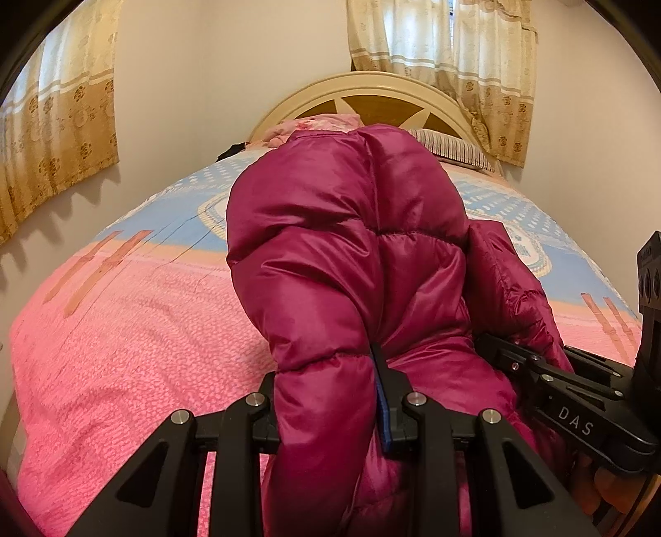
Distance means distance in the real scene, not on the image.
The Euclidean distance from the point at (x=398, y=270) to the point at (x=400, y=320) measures 31 millimetres.
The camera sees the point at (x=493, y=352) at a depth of 163 millimetres.
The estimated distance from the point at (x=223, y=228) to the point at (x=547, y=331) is 506 millimetres.
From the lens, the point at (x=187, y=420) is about 62 millimetres away.
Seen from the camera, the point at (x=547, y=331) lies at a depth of 145 millimetres.
